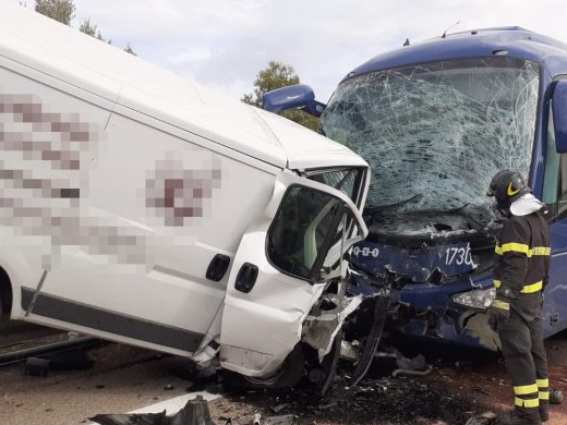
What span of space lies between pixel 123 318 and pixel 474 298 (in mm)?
2559

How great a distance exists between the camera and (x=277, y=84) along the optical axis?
20.7 metres

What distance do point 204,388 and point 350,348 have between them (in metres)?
1.24

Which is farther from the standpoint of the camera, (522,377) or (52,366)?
(52,366)

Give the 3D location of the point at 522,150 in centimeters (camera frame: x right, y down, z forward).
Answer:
(199, -51, 499)

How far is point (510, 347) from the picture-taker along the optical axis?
423 cm

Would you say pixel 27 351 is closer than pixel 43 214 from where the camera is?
No

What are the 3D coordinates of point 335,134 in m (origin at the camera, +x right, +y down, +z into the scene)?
(0.51, -0.77, 6.05)

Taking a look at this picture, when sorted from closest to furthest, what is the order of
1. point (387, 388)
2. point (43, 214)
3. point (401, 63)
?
1. point (43, 214)
2. point (387, 388)
3. point (401, 63)

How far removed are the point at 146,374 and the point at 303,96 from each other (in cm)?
322

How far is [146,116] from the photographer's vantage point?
404cm

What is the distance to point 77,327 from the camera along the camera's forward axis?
4.15 meters

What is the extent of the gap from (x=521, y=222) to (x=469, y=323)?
0.98 m

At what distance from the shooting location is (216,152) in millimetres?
4157

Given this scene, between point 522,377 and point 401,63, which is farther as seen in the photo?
point 401,63

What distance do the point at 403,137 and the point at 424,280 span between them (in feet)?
4.54

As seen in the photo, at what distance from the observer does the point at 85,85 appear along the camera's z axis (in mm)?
3952

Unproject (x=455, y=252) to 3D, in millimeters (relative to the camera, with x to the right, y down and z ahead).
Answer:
(1353, 313, 4773)

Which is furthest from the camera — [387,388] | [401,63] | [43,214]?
[401,63]

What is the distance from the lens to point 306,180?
428 centimetres

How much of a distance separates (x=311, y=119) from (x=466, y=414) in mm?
13081

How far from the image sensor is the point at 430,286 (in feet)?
15.8

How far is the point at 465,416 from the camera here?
4354 mm
